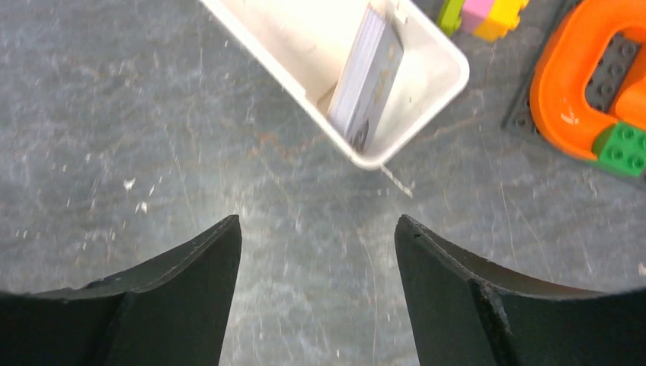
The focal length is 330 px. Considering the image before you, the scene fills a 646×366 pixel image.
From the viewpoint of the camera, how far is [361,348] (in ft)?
0.98

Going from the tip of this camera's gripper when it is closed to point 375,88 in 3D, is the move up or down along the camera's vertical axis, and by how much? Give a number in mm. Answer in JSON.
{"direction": "up", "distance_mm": 89}

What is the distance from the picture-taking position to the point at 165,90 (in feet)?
0.96

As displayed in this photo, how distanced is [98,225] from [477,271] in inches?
13.19

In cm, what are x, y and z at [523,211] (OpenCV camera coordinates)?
(17.2, 2.3, 27.7)

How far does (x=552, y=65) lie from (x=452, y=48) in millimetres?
88

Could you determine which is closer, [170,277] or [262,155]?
[170,277]

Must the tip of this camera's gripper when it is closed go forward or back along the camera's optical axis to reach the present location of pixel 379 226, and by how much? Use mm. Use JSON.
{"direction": "forward", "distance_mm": 138}

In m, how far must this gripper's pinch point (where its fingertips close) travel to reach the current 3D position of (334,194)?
0.14

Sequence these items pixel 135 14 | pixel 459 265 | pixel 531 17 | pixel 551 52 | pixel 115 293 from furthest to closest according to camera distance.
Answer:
1. pixel 135 14
2. pixel 531 17
3. pixel 551 52
4. pixel 459 265
5. pixel 115 293

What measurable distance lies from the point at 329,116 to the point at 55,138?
26.3 cm

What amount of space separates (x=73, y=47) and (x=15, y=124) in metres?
0.09

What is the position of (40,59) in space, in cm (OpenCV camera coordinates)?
(-25.7, -11.4, 29.9)

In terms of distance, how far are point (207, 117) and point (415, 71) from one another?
0.600 feet

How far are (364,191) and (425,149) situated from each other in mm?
63

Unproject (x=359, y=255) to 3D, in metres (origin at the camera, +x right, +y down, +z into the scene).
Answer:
(0.034, 0.063, 0.291)

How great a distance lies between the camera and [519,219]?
27.8 cm

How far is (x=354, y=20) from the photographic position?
27.3 cm

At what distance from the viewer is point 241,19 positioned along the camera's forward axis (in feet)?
0.91

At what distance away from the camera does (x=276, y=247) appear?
0.30 meters

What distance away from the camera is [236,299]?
30.3 cm

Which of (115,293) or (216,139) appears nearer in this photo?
(115,293)

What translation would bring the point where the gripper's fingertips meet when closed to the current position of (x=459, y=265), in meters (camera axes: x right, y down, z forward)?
(0.039, 0.005, -0.061)

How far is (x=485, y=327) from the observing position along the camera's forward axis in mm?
68

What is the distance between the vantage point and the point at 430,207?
283mm

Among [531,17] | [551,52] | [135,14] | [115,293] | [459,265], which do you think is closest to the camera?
[115,293]
